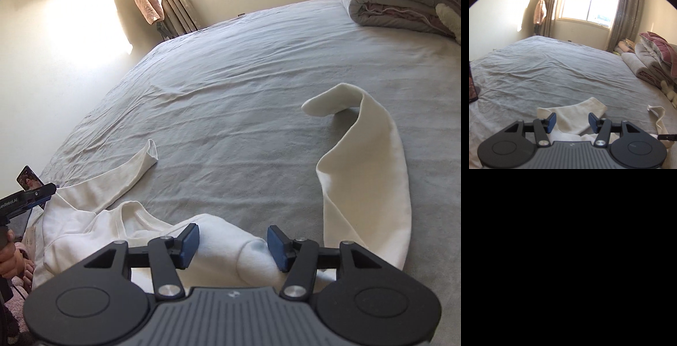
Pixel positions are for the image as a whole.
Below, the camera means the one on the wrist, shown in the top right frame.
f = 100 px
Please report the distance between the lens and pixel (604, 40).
2152mm

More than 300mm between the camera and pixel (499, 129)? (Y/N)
N

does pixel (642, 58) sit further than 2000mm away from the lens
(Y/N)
N

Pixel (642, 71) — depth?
716mm

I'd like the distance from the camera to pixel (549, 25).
1978mm

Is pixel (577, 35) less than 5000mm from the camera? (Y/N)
Y

